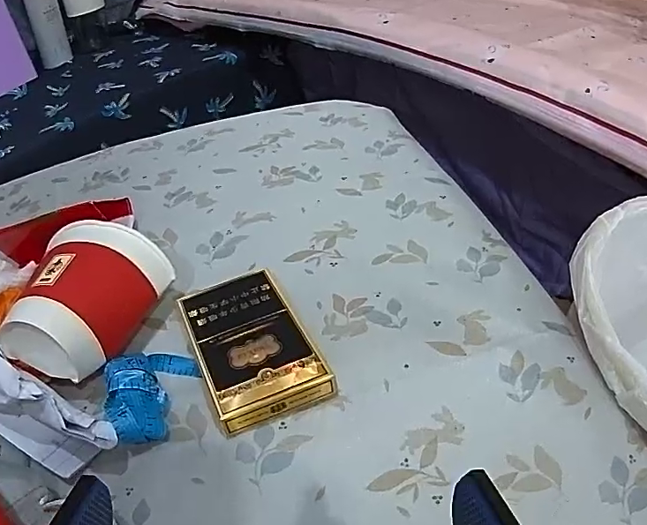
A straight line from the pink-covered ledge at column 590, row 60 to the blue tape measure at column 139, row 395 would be 21.4 inches long.
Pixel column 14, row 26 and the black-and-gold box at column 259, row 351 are 35.7 inches apart.
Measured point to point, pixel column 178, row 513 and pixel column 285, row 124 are 14.1 inches apart.
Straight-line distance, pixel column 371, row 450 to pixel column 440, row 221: 6.7 inches.
